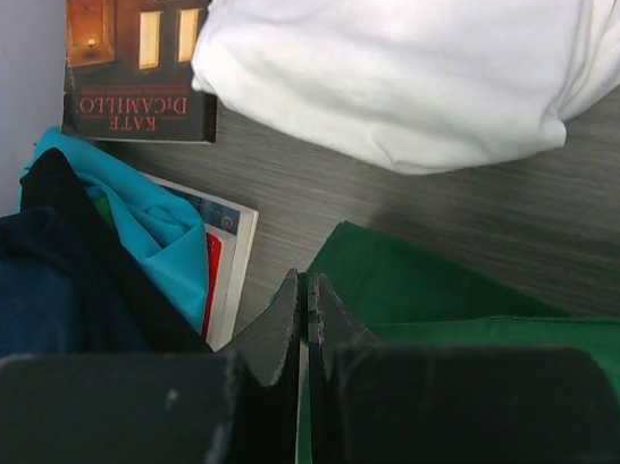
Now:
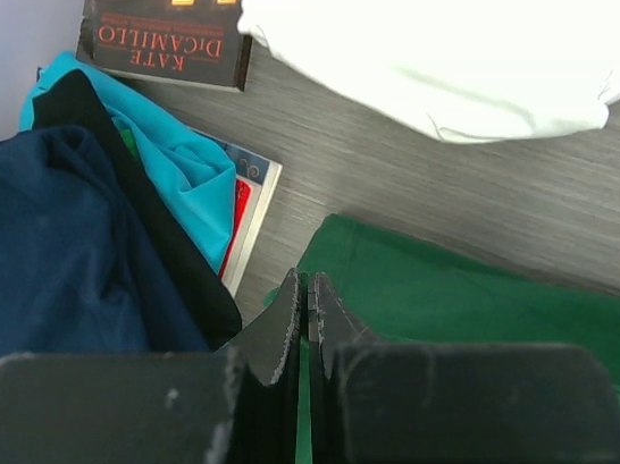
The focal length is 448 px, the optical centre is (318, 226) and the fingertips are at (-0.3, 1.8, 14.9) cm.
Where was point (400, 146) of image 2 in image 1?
[368, 181]
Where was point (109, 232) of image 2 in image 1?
[76, 307]
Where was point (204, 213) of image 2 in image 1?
[176, 273]
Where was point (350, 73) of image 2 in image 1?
[299, 114]
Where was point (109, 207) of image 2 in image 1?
[73, 283]
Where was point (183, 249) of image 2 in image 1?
[159, 310]
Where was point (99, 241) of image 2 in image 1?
[66, 317]
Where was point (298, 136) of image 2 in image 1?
[270, 181]
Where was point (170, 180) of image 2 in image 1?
[141, 245]
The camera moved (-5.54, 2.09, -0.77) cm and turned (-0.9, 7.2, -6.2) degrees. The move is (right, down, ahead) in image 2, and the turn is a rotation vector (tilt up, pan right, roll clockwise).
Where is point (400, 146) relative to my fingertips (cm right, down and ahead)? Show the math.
Match in image 1: (368, 181)
Lens distortion: small
Corrected for the turn = (368, 181) rotated by (0.9, -7.2, 6.2) degrees = (317, 177)
Shift in x = 317 - 400 = -83 px
Pixels from centre = 317 - 318 = -1 px
Depth = (focal length * move right - pixels from centre * move ahead) / shift = (448 * (-5.54) - (-1) * (-0.77)) / (-83) = (-2481.92 - 0.77) / (-83) = -2482.69 / (-83) = 29.9 cm
Right of the camera = (x - centre x) * depth / focal length = (400 - 318) * 29.9 / 448 = 5.5 cm
Down from the camera = (y - centre y) * depth / focal length = (146 - 226) * 29.9 / 448 = -5.3 cm
From the fingertips = (right, down, depth) - fingertips = (5.5, -5.3, 29.9) - (-0.3, 1.8, 14.9) = (5.8, -7.1, 15.0) cm
Between the fingers? no
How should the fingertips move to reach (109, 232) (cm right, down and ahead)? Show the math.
Match in image 1: (76, 307)
Lens distortion: small
Corrected for the turn = (76, 307) rotated by (0.9, -7.2, 6.2) degrees = (-10, 274)
Shift in x = -10 - 109 = -119 px
Pixels from centre = -10 - 318 = -328 px
Depth = (focal length * move right - pixels from centre * move ahead) / shift = (448 * (-5.54) - (-328) * (-0.77)) / (-119) = (-2481.92 - 252.56) / (-119) = -2734.48 / (-119) = 23.0 cm
Right of the camera = (x - centre x) * depth / focal length = (109 - 318) * 23.0 / 448 = -10.7 cm
Down from the camera = (y - centre y) * depth / focal length = (232 - 226) * 23.0 / 448 = 0.3 cm
From the fingertips = (right, down, depth) - fingertips = (-10.7, 0.3, 23.0) - (-0.3, 1.8, 14.9) = (-10.4, -1.5, 8.1) cm
Between the fingers? no
